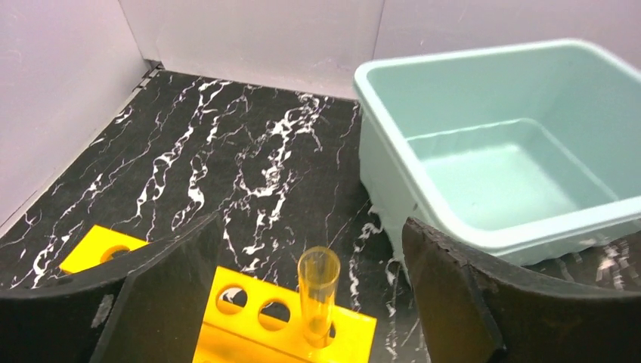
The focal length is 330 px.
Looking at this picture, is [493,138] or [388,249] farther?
[493,138]

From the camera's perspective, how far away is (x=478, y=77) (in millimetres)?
361

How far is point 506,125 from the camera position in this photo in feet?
1.412

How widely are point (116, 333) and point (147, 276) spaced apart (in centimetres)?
1.6

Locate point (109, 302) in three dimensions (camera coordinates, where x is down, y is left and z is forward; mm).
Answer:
(26, 45, 71)

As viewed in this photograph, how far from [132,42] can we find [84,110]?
151 millimetres

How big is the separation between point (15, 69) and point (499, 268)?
0.522m

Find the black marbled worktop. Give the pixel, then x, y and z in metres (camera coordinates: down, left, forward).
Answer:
(250, 150), at (-0.046, 0.086, 0.441)

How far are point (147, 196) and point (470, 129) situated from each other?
16.20 inches

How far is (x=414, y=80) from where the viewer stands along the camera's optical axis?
0.341 m

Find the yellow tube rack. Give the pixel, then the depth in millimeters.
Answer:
[254,286], 230 millimeters

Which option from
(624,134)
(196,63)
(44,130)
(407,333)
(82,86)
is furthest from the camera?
(196,63)

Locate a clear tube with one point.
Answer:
(317, 291)

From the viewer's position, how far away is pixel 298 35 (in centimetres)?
48.9

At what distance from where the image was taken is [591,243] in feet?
1.081

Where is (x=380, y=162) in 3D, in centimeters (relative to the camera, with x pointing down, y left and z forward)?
(-2.1, -6.2, 30.8)

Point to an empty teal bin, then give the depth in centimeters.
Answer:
[378,174], 32.7 centimeters

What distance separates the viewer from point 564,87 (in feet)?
1.264

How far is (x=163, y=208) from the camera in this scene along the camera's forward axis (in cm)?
37.8

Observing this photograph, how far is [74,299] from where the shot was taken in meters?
0.060

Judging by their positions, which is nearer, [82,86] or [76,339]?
[76,339]
